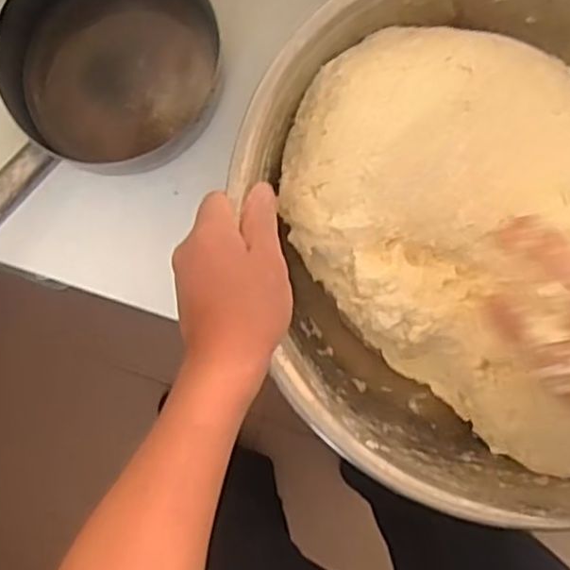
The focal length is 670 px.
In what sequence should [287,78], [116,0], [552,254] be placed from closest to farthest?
[552,254]
[287,78]
[116,0]

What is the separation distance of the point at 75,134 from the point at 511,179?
0.35 meters

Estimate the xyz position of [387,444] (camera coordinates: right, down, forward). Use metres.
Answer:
(0.066, 0.105, 0.487)

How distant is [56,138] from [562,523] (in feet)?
1.54

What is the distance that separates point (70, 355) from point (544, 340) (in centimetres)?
111.0

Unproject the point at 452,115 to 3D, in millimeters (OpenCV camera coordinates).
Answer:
(113, -119, 482)

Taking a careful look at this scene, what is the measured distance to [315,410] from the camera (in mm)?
472

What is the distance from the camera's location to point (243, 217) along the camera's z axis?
45.8cm

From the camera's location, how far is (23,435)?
1.33 metres

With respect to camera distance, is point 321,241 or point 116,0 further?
point 116,0

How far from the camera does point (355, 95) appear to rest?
1.576ft

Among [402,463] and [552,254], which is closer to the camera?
[552,254]

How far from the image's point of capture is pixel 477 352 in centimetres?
50.0

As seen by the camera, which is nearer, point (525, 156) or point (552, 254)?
point (552, 254)

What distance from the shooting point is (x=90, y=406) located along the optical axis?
4.498 ft

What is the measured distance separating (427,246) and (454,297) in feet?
0.14

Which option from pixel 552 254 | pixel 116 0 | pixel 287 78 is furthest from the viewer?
pixel 116 0

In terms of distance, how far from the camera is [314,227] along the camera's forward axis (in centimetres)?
49.9

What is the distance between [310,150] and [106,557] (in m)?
0.30

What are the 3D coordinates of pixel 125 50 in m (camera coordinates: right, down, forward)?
(-0.139, -0.206, 0.560)

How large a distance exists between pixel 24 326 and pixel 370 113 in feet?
3.40

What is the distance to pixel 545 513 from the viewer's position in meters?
0.48

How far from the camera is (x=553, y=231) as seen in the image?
435mm
